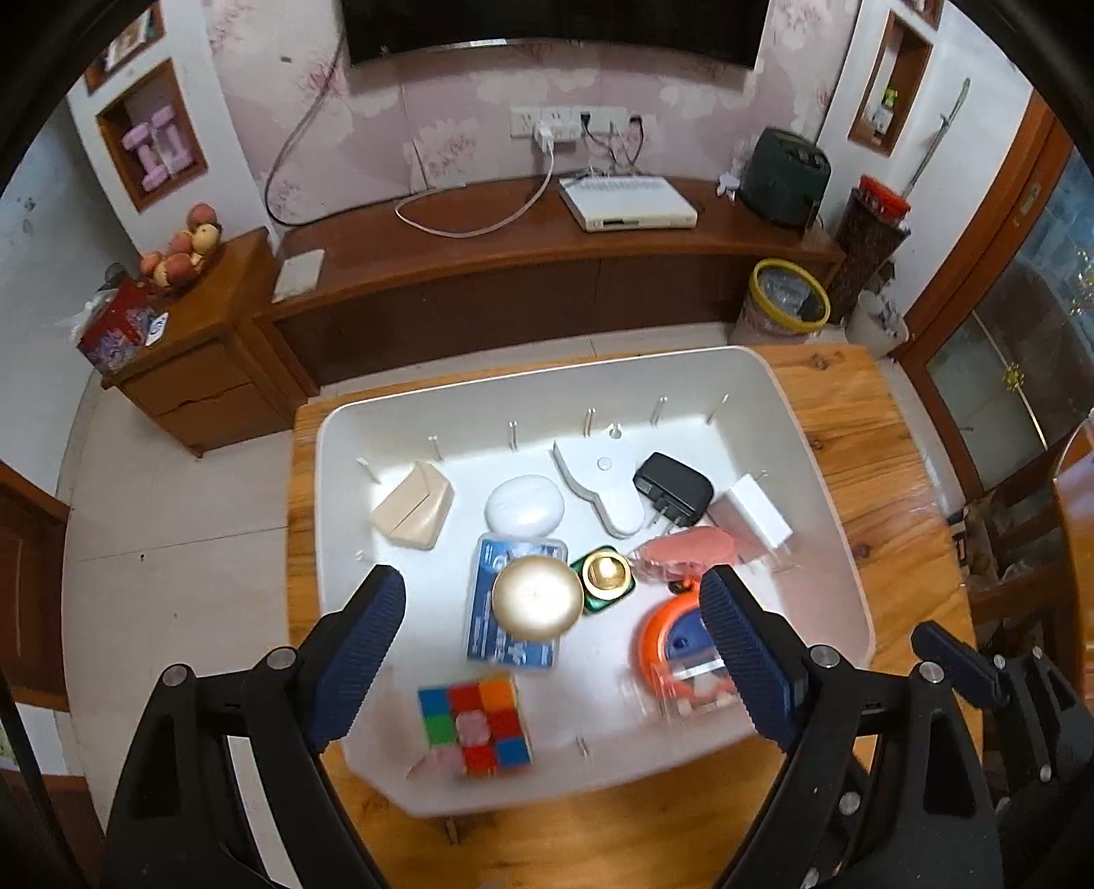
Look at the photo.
Operator: Once the picture is given a quarter turn to the left, is the black charger positioned higher or lower than the colour cube at pixel [479, 719]?
Robot: higher
Operator: Which image direction, left or right, takes a centred tool toward the yellow-rimmed waste bin at pixel [783, 301]?
Robot: right
Operator: From the camera's view, the space between the colour cube at pixel [479, 719] and the orange disc lies on which side of the orange disc, right or left?
Robot: left
Operator: Suppose the yellow-rimmed waste bin at pixel [783, 301] gets nudged to the right in the picture; would it end up more centred?
Robot: no
Operator: Would a line sliding down from the top of the photo reach the colour cube at pixel [479, 719] before the white plug?
Robot: no
Operator: After spinning the image half a turn, is the white plug on the left-hand side?
Robot: yes
